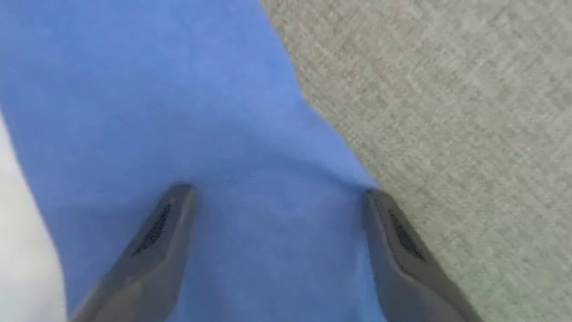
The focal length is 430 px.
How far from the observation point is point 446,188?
0.305 feet

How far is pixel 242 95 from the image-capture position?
8.9cm

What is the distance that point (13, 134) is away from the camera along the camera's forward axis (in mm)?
83

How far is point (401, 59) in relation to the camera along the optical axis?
0.294 feet

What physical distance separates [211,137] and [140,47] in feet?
0.077

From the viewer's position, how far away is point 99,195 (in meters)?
0.088

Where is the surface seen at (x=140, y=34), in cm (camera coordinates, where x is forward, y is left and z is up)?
(8.3, 2.9, 2.5)

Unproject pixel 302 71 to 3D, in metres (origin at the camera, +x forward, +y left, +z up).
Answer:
(0.088, -0.004, 0.018)

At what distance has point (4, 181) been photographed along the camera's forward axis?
83mm

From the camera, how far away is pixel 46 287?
8.6cm

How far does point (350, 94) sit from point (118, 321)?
0.200 ft

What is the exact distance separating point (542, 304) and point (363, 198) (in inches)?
1.84

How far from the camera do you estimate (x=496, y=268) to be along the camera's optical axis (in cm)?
9.5

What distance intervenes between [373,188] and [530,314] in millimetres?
46

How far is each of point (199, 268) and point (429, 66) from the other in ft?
0.217

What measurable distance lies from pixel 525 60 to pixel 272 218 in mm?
64

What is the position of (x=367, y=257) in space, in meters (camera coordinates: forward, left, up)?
(0.095, -0.018, -0.022)

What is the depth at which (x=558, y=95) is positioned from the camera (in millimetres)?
93
